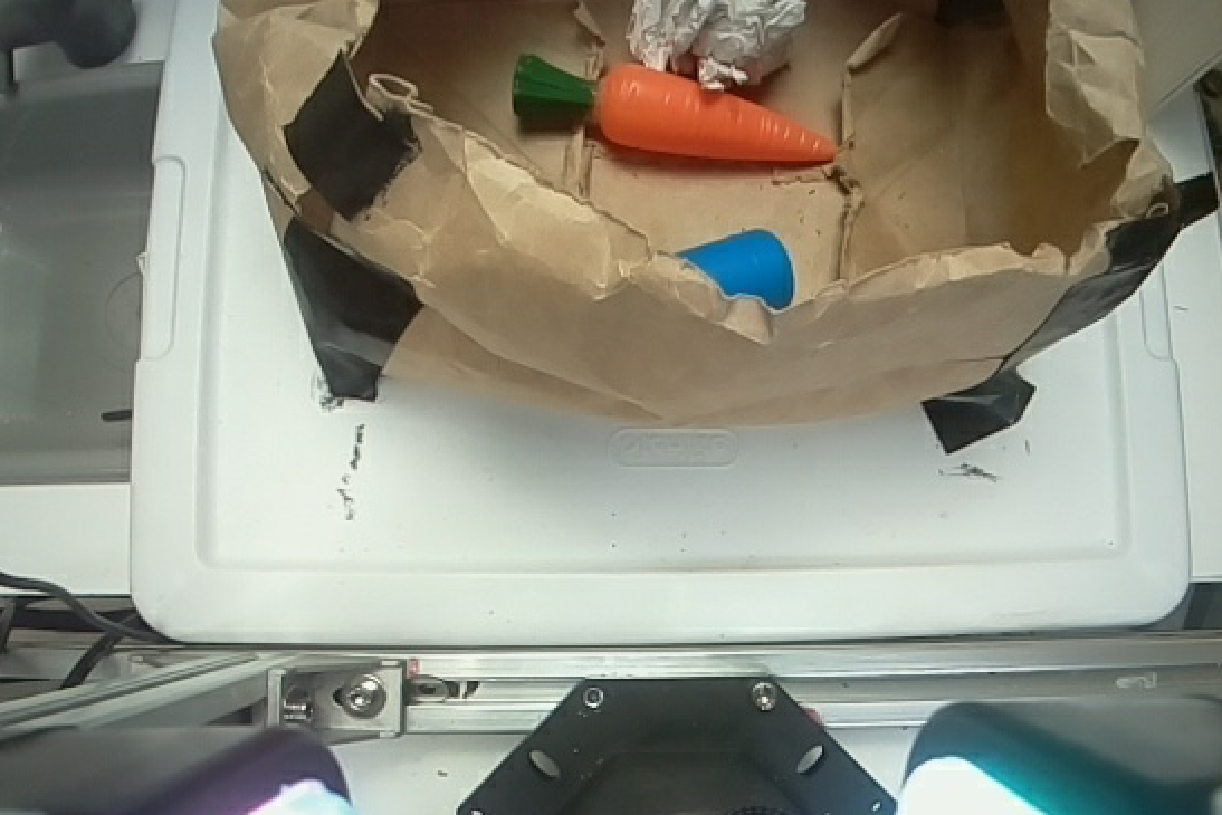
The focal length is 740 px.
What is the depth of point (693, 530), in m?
0.276
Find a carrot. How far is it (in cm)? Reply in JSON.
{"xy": [646, 110], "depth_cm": 26.6}
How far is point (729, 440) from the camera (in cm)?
27.9
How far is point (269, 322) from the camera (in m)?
0.279
